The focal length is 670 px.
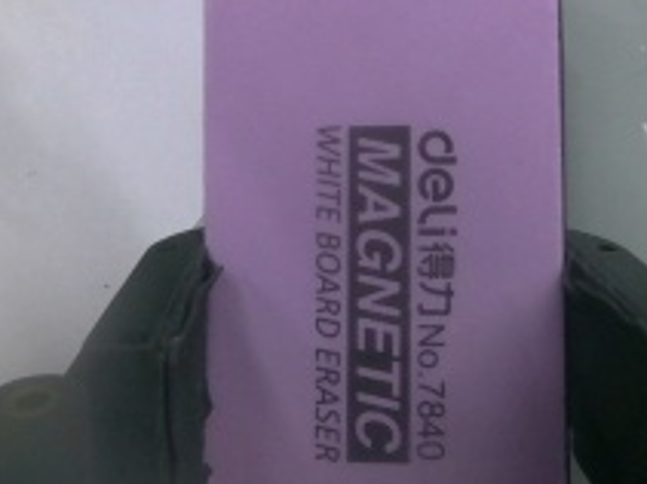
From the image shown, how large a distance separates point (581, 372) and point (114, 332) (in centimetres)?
5.4

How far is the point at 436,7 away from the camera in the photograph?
8.2 centimetres

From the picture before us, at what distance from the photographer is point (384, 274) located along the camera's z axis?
80 mm

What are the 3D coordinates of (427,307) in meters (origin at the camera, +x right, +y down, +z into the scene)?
(0.012, 0.008, 0.079)

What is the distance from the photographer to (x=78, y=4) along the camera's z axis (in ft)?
1.122

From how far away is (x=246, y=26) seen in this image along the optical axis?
0.279ft

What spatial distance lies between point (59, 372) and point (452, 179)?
0.616 ft

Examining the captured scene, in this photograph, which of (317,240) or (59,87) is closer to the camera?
(317,240)

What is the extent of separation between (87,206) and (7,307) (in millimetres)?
55

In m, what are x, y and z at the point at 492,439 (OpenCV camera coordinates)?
(0.020, 0.023, 0.078)

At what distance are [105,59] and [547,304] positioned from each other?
29.6 cm

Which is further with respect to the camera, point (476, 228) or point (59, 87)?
point (59, 87)

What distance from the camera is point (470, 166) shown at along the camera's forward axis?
0.080m

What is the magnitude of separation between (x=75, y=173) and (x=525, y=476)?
0.244 m

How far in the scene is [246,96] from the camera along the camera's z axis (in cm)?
8.4

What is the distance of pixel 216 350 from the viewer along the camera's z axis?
0.272 ft

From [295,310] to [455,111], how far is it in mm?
31

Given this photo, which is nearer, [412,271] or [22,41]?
[412,271]

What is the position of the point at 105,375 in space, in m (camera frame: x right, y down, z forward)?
(-0.022, 0.014, 0.068)

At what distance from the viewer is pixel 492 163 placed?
80mm

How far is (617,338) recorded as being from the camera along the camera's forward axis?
7.3 cm
